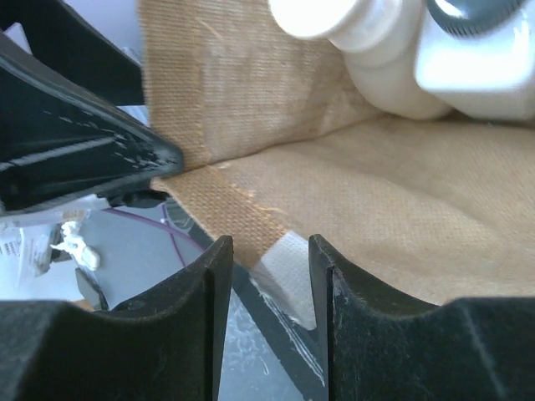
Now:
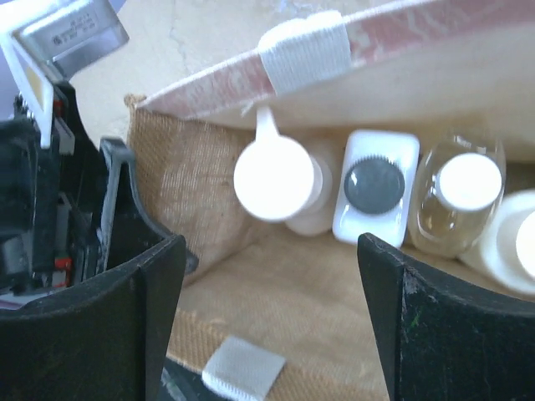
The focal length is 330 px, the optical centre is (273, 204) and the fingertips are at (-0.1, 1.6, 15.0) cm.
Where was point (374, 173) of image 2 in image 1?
out of view
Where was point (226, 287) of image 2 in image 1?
[294, 165]
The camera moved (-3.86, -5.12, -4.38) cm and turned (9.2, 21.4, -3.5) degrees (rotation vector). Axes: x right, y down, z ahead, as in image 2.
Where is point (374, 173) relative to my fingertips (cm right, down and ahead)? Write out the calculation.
Match in image 1: out of view, so can't triangulate
Depth by eye ≈ 19.4 cm
Right of the camera = (x - centre x) · depth / focal length = (374 - 273) · 19.4 / 330 = 5.9 cm
Down from the camera = (y - centre y) · depth / focal length = (173 - 204) · 19.4 / 330 = -1.8 cm
From the fingertips = (right, down, depth) - fingertips = (5.9, -1.8, 19.4) - (-0.1, 1.6, 15.0) = (6.0, -3.4, 4.4) cm
Is that point where the fingertips would close? no
